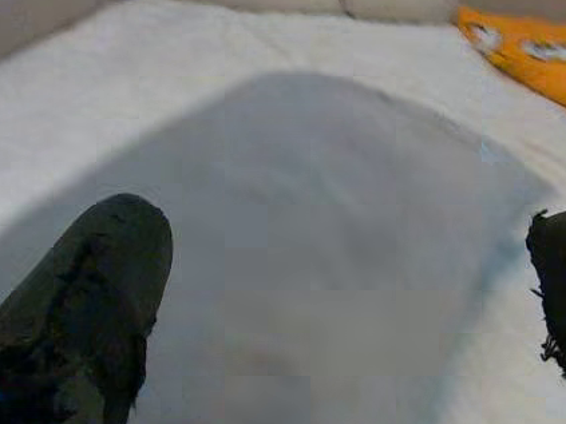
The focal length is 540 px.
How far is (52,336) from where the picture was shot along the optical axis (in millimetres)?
66

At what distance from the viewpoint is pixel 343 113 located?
0.307 metres

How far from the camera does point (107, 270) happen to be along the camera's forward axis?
0.079m

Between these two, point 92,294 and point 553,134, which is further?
point 553,134

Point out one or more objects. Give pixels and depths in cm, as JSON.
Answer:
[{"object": "pillow", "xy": [311, 237], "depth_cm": 24.6}]

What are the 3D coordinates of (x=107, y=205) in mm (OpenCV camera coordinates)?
(-30, -1, 95)

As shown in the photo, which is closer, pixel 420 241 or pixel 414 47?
pixel 420 241

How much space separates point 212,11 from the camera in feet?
3.248

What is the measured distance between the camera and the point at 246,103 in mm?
310

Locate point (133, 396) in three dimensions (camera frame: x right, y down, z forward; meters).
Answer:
(-0.022, 0.027, 0.083)

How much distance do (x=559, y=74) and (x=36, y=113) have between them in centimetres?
71.1

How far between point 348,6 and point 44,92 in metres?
0.629

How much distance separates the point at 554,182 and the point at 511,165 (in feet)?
0.734

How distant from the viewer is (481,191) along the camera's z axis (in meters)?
0.321

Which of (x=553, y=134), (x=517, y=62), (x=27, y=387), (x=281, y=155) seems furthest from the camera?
(x=517, y=62)

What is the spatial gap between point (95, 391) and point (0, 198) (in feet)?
1.425

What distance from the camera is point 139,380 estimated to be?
0.085 m

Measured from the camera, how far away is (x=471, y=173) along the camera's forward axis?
1.054 ft
